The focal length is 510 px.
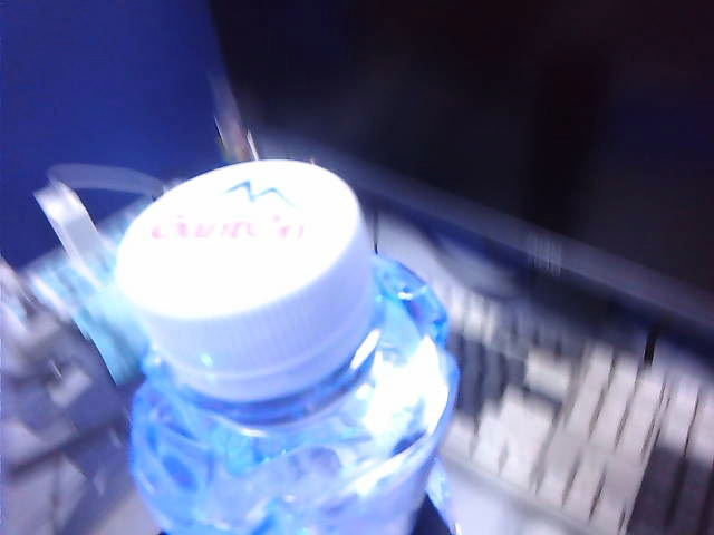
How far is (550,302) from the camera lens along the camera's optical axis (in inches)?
18.58

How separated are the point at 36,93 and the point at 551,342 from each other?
1.967ft

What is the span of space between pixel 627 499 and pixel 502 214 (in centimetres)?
22.5

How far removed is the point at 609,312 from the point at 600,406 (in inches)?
3.79

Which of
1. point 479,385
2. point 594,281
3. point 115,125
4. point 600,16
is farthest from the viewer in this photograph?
point 115,125

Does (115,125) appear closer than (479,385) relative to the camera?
No

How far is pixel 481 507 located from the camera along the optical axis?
401 millimetres

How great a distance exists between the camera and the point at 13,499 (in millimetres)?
417

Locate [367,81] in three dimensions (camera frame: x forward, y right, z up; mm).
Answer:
(380, 3, 138)

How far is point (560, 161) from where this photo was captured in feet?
1.03

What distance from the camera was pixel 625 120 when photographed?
273 millimetres

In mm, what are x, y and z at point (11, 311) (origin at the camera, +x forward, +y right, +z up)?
(548, -378, -49)

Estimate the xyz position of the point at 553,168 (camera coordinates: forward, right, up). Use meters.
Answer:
(0.321, 0.120, 0.061)

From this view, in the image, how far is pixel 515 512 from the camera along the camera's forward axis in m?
0.39

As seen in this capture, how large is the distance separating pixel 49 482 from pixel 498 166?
44.6 centimetres

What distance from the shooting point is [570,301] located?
456 mm

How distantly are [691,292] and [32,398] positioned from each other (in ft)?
1.84

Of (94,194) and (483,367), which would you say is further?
(94,194)

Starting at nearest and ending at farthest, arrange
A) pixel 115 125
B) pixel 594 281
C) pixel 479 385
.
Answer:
pixel 594 281, pixel 479 385, pixel 115 125

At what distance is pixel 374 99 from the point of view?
387 millimetres

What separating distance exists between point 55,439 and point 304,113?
37.0 cm

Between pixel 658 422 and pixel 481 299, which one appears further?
pixel 481 299

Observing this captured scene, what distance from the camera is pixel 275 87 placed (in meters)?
0.46
